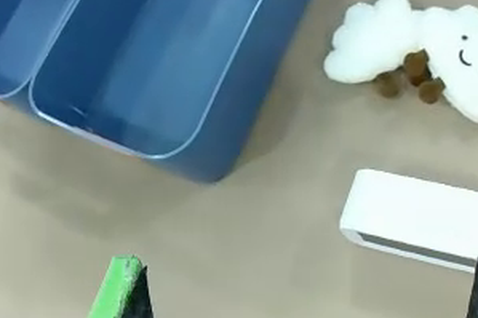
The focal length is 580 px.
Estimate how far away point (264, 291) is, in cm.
48.2
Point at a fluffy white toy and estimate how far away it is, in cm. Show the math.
Position in the image: (378, 34)
Opposite edges: (324, 60), (417, 17)
Size in pixels = √((417 - 324)² + (60 - 17)²) = 102 px
Actual size ≈ 9.3 cm
Distance from the camera = focal length · actual size / size in pixels = 580 · 9.3 / 102 = 52.9 cm
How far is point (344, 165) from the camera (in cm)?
50.8
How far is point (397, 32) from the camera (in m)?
0.50
